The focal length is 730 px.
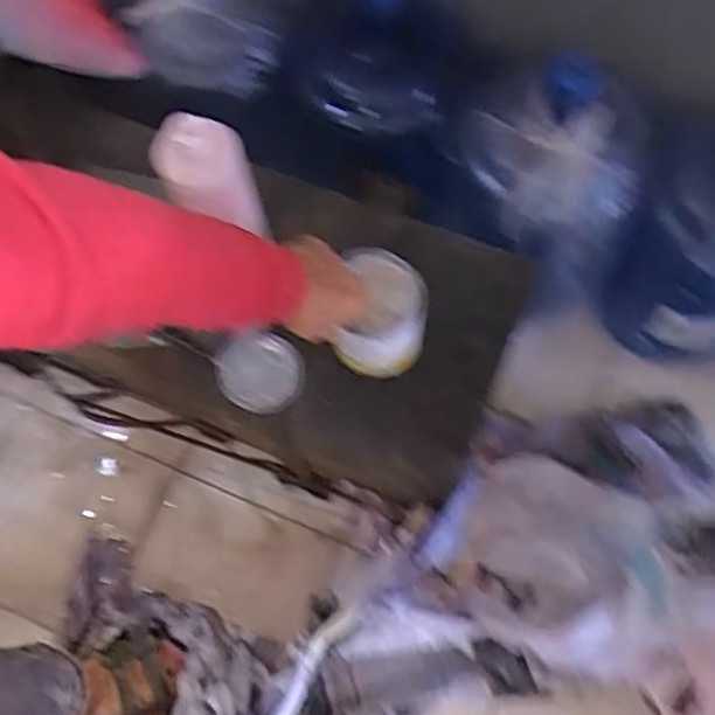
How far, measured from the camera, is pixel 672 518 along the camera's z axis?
43.22 inches

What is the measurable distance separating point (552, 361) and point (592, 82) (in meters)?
0.495

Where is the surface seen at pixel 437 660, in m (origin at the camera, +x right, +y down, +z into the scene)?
(0.121, 0.458, 1.107)

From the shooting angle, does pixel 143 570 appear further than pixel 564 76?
Yes

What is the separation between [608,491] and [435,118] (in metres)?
0.619

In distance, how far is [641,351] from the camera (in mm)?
1138

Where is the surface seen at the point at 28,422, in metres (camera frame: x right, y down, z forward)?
(-0.552, 0.109, 1.230)

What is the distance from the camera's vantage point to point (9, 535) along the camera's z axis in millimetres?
1191

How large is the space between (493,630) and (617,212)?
55.8 cm

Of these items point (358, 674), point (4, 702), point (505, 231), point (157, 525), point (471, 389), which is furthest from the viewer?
point (157, 525)

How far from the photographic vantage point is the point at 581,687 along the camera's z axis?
1053mm

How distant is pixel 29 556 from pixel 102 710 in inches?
11.42

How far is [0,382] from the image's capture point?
1236 millimetres

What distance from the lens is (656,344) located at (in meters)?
1.116

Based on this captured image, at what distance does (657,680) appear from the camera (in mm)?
941

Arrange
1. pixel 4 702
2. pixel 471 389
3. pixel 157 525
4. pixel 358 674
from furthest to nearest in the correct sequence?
pixel 157 525 > pixel 358 674 > pixel 471 389 > pixel 4 702

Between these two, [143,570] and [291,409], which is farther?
[143,570]

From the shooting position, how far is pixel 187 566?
3.815 feet

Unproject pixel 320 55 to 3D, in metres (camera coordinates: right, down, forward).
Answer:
(-0.049, -0.405, 0.981)

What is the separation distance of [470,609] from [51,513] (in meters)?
0.701

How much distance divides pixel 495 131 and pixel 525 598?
627 millimetres

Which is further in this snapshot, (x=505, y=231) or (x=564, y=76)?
(x=505, y=231)

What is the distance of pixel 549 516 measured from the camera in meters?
1.036
